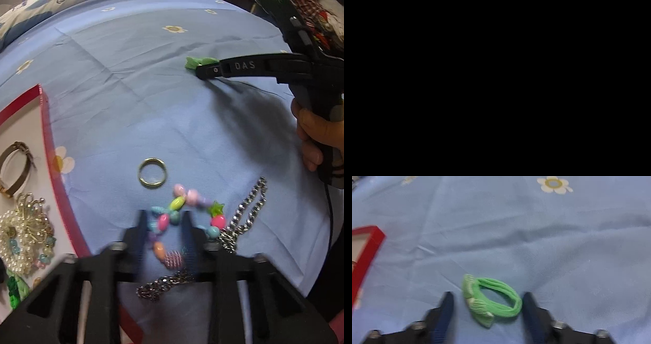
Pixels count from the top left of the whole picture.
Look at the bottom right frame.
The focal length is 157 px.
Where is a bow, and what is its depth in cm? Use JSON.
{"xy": [490, 301], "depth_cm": 11.5}
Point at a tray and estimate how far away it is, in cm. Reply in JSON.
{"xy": [358, 264], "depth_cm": 17.3}
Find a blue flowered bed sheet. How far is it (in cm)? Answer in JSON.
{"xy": [534, 220], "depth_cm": 16.2}
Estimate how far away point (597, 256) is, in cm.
12.1
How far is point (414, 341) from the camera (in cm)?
6.5
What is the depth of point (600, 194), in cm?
16.0
